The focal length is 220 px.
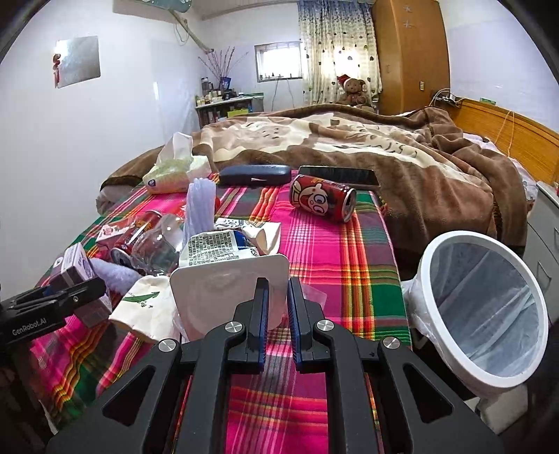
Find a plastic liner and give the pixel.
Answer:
[482,307]

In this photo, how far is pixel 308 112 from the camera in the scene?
1.378 meters

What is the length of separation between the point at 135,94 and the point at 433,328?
6.794 feet

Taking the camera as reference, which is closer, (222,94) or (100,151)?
(100,151)

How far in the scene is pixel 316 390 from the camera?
0.123m

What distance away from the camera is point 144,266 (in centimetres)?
20.6

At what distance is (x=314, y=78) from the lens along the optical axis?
1.988 metres

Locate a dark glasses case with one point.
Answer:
(255, 175)

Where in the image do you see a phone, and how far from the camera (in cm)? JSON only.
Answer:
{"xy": [339, 176], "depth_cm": 38.9}

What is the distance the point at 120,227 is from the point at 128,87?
168.6 centimetres

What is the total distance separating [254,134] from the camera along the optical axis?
3.477 ft

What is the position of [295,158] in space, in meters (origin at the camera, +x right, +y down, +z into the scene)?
(0.060, -0.205, 0.575)

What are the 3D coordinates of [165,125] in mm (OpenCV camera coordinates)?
(-1030, -1008, 1687)

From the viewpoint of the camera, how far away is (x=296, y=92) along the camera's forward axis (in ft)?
7.201

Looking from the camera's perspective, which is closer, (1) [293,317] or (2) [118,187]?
(1) [293,317]

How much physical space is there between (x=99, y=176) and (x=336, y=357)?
5.468ft

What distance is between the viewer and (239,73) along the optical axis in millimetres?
2133

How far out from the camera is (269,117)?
4.602ft

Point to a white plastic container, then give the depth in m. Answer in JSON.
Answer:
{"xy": [224, 290], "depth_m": 0.115}

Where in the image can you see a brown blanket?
(349, 147)

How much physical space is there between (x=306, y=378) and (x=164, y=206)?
0.377 m
